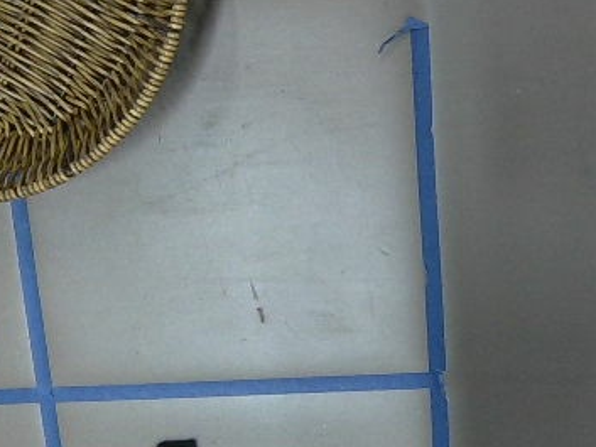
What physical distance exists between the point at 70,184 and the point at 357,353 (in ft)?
0.629

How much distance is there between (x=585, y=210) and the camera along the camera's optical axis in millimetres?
419

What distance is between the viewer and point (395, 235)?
0.438 meters

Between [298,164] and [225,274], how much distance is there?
0.254 ft

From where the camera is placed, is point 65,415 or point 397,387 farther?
point 65,415

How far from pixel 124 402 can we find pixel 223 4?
0.242 metres

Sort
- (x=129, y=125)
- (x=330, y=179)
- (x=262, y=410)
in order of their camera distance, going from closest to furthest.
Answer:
(x=129, y=125), (x=330, y=179), (x=262, y=410)

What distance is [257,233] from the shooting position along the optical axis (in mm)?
449

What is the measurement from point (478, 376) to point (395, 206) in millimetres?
111

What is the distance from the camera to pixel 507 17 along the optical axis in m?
0.406

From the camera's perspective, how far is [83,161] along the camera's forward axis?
1.345 ft

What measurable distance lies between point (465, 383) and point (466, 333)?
31 mm

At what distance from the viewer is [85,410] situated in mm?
487

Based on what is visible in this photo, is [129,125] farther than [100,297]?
No

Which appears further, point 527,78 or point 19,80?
point 19,80

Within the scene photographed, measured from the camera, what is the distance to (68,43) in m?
0.436

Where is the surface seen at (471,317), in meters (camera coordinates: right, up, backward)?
(0.099, -0.054, -0.440)

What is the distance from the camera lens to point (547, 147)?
416 millimetres

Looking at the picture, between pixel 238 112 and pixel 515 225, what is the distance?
16.7 cm

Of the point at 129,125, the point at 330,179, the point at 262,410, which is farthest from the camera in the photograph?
the point at 262,410

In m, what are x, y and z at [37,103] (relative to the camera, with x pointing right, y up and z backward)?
(-0.144, 0.067, -0.446)

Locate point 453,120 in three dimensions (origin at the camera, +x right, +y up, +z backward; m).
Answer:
(0.085, 0.056, -0.421)

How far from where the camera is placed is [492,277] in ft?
1.424
